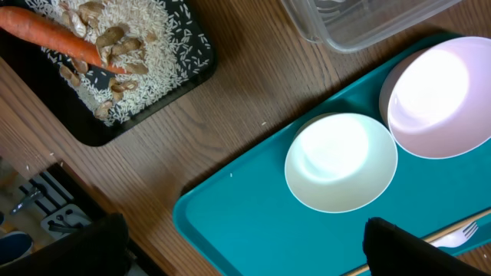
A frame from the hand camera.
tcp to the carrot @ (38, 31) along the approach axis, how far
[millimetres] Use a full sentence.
Projected onto the approach axis, the distance from the fingertips to the carrot @ (38, 31) comes to 202 mm.
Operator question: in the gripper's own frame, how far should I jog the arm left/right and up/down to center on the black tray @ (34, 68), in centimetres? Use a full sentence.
In the tool frame, pointing the fingers straight at the black tray @ (34, 68) calls for a shift of 23.8 cm left and 2.1 cm up.
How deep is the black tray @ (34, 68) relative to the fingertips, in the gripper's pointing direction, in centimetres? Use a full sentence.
Projected onto the approach axis, the distance from the fingertips to the black tray @ (34, 68) comes to 21.2 cm.
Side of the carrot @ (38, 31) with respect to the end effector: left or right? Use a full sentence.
The lateral correction needed for the carrot @ (38, 31) is to the left.
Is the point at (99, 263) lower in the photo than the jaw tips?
Yes.
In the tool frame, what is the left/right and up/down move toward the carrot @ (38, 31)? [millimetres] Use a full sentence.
Aligning the claw with the carrot @ (38, 31) in the gripper frame takes 211 mm left and 60 mm up.
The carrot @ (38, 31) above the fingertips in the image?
Yes.
